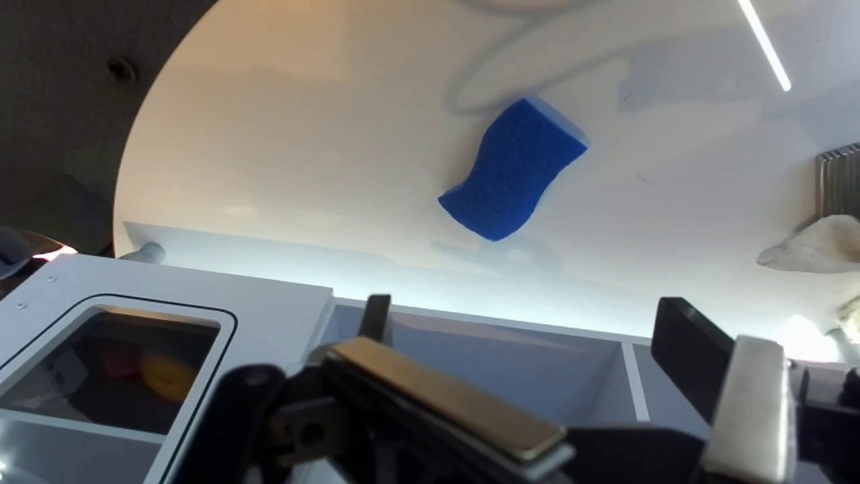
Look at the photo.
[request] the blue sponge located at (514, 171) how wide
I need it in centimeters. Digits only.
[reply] 6.6
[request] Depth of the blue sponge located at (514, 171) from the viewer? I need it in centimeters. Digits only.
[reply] 39.2
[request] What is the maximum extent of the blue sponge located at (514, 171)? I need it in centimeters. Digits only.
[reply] 12.1
